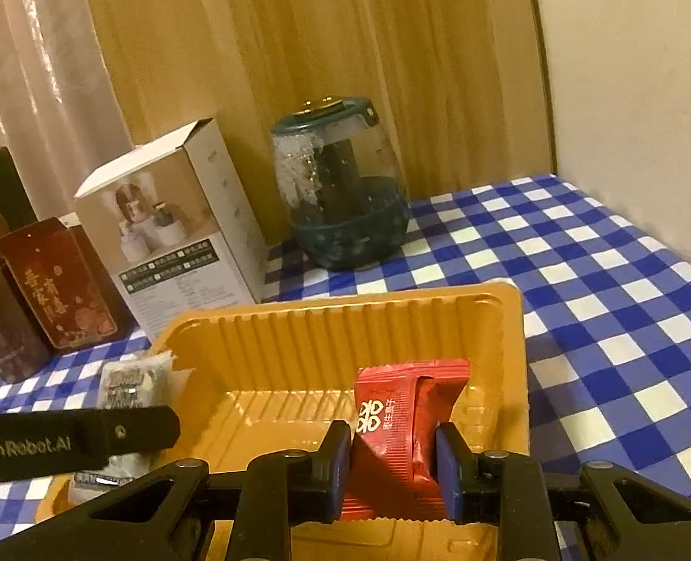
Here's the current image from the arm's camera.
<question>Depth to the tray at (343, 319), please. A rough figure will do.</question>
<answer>about 33 cm</answer>
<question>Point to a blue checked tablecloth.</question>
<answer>(648, 313)</answer>
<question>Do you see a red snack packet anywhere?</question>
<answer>yes</answer>
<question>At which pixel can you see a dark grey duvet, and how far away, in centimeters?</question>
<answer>no dark grey duvet in view</answer>
